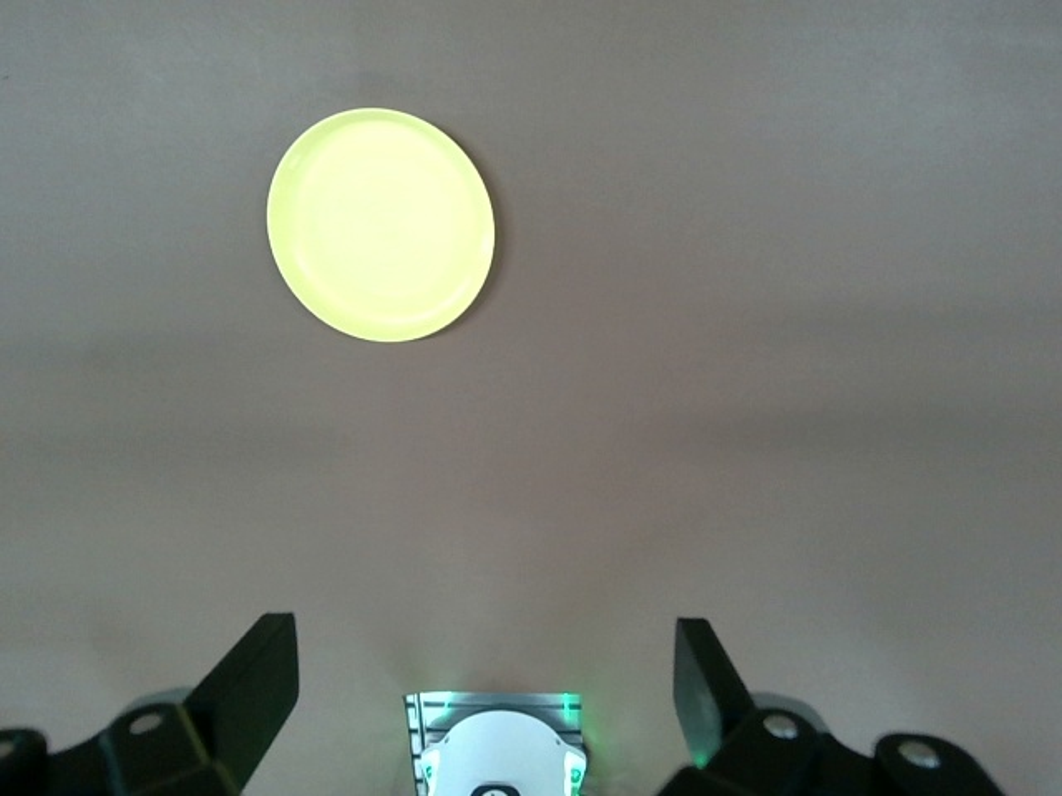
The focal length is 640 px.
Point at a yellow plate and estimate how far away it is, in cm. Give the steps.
Location: (377, 214)
Edges: (380, 110), (380, 340)
Size in the image = 340 - 110 = 230 px
Actual size: about 18.5 cm
Distance from the camera = focal length * actual size / size in the image = 640 * 18.5 / 230 = 51.5 cm
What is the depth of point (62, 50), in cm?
49.6
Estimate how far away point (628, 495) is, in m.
0.615
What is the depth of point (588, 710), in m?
0.710
